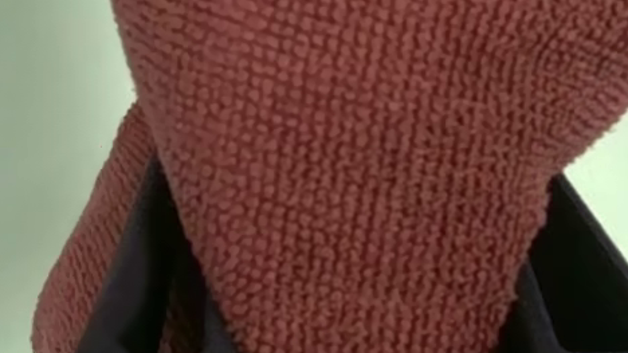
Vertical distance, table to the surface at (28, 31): 0 mm
